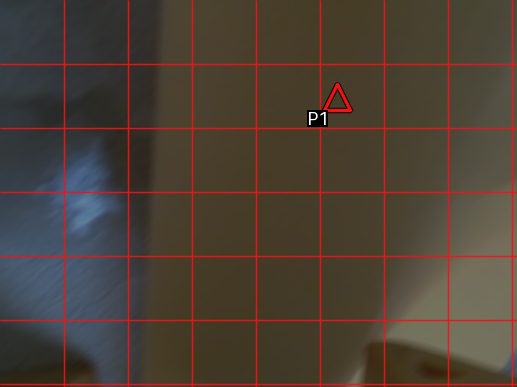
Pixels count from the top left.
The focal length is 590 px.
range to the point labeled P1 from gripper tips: 5.0 cm.
